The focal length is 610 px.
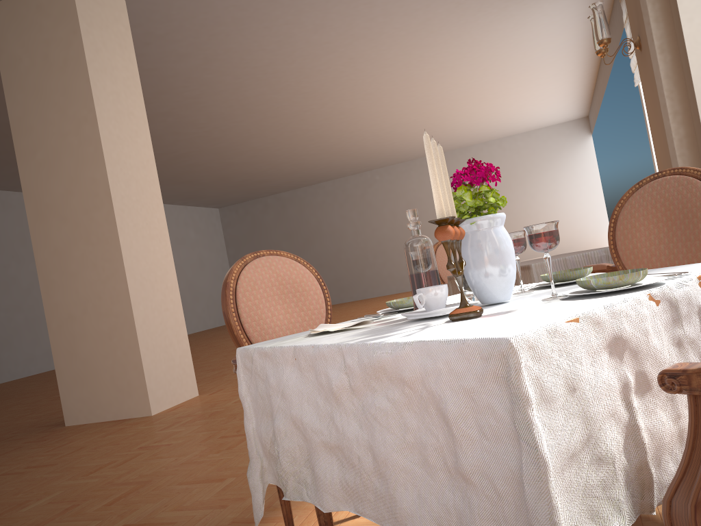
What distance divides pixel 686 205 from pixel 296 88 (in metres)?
8.87

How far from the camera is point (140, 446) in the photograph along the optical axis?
374 cm

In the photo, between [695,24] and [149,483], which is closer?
[149,483]

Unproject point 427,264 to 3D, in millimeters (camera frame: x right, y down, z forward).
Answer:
(161, -12, 1267)

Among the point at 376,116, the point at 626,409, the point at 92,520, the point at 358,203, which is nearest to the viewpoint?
the point at 626,409

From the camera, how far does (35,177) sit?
16.7 ft

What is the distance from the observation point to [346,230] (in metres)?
19.7

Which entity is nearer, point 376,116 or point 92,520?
point 92,520

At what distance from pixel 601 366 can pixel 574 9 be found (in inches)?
368

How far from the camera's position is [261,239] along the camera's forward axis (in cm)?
2073

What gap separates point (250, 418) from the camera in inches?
52.6

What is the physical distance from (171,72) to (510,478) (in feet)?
28.0

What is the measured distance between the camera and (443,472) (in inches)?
34.7

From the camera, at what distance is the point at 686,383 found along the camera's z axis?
2.40 feet

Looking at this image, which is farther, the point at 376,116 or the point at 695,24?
the point at 376,116

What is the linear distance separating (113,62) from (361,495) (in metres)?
5.08

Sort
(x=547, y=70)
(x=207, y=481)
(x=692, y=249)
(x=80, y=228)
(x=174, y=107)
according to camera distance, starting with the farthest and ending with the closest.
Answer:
(x=547, y=70) > (x=174, y=107) > (x=80, y=228) > (x=207, y=481) > (x=692, y=249)

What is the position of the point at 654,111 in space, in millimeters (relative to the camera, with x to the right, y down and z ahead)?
(1993, -1037, 3975)

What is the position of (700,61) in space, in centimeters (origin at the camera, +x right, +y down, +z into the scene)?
(201, -120, 349)

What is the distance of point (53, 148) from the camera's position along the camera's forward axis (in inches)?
197

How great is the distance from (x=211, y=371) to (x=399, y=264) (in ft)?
41.1

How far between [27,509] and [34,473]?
0.80 m

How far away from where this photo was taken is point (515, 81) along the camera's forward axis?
1207 centimetres
